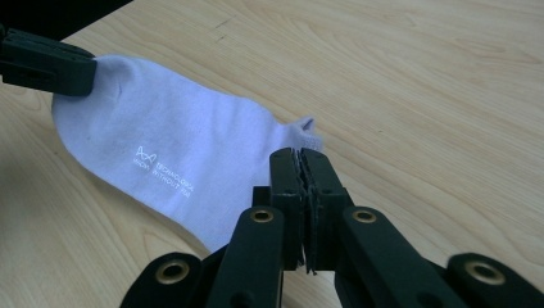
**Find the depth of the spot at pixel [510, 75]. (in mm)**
209 mm

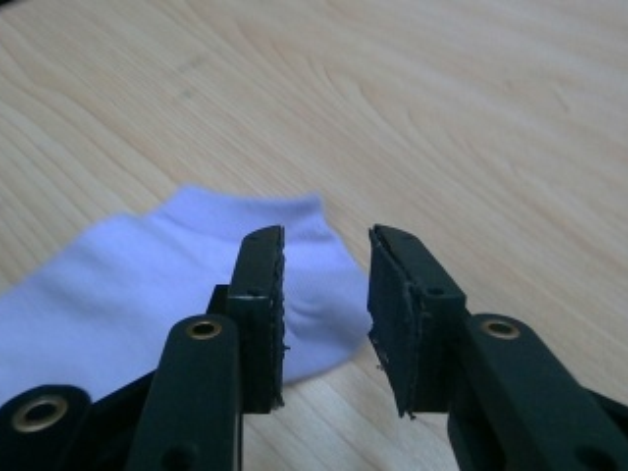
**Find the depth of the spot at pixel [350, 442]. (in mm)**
125 mm

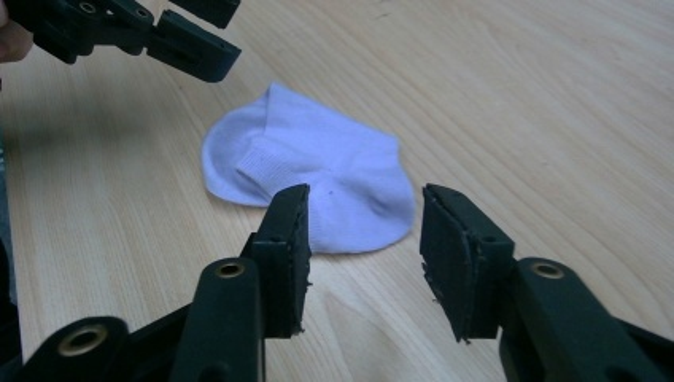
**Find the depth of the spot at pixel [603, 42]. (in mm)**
277 mm

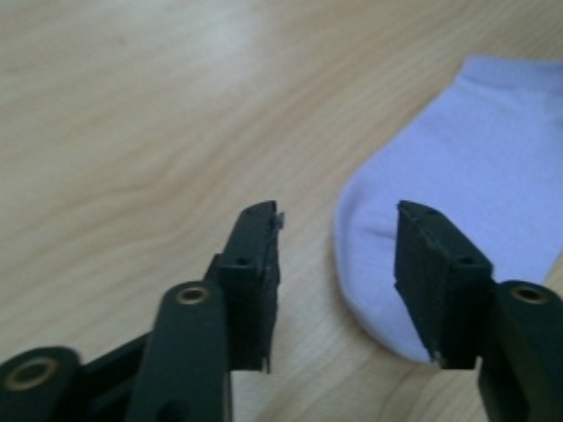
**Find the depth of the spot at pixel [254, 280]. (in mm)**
73 mm

